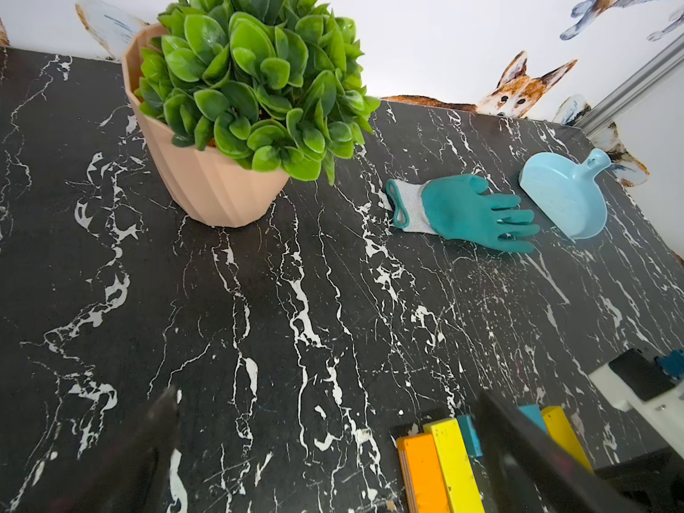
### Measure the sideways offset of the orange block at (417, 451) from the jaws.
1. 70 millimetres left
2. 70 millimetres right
2

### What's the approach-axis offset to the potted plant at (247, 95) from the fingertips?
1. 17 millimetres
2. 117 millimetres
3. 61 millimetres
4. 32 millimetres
2

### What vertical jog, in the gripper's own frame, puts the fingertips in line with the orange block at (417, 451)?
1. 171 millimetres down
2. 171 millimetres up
1

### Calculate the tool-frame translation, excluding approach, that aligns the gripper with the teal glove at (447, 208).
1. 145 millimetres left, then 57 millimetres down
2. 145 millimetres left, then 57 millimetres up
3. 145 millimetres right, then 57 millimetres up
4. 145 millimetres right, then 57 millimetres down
4

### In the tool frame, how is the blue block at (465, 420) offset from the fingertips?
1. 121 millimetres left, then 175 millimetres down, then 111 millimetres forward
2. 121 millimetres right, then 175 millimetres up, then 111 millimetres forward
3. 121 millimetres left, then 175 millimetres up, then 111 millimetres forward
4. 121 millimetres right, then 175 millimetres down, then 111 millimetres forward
4

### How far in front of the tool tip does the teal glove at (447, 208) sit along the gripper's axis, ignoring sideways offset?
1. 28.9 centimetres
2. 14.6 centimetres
1

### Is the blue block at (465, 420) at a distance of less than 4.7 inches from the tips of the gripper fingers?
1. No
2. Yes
1

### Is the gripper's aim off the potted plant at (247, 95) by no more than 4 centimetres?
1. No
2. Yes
1

